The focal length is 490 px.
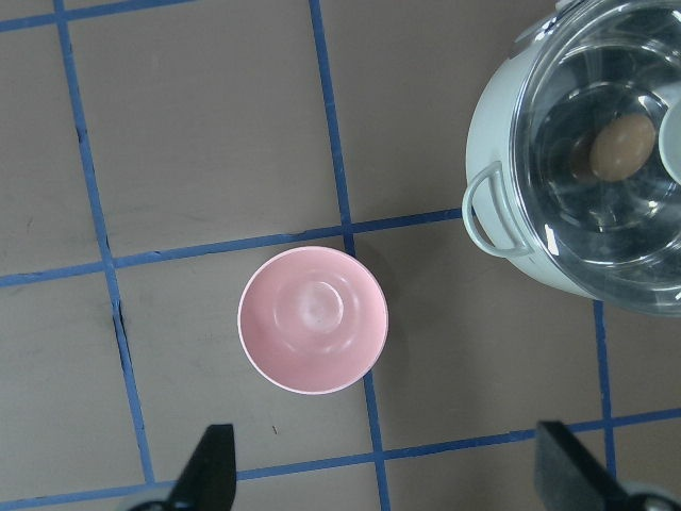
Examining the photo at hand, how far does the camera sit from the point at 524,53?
0.38 m

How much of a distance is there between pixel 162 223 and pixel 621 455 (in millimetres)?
525

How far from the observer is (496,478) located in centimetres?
51.1

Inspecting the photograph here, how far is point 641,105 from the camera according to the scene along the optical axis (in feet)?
1.41

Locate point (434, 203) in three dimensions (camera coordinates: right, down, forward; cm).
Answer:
(8.7, -5.0, 48.1)

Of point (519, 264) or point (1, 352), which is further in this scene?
point (1, 352)

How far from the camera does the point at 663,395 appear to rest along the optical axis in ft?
1.65

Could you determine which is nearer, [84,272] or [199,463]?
[199,463]

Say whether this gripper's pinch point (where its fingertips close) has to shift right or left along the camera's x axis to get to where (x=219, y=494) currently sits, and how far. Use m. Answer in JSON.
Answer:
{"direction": "left", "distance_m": 0.045}

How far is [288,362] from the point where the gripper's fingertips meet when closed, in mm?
316

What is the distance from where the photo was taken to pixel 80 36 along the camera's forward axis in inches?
18.28

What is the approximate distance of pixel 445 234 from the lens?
0.48 m

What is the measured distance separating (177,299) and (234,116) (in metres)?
0.19

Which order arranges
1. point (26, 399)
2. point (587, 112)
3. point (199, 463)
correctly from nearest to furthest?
point (199, 463), point (587, 112), point (26, 399)

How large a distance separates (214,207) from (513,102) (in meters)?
0.29

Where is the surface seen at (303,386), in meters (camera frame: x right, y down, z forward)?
(-0.037, 0.119, 0.444)

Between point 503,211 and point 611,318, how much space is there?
0.21 metres

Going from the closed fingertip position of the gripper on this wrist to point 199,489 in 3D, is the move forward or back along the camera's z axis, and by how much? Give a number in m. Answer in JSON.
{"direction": "back", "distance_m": 0.049}

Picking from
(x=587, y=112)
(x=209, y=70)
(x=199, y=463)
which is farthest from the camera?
(x=209, y=70)

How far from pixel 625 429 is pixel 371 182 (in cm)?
36.4

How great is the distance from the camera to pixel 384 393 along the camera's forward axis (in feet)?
1.64

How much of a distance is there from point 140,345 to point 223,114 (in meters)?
0.24

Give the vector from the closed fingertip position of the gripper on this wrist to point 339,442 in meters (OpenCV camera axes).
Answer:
(-0.017, 0.135, 0.346)

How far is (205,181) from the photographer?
479 mm

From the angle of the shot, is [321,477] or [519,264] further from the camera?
[321,477]

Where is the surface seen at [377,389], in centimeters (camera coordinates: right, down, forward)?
(3.3, 13.7, 50.1)

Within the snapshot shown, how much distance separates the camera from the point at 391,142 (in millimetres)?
475
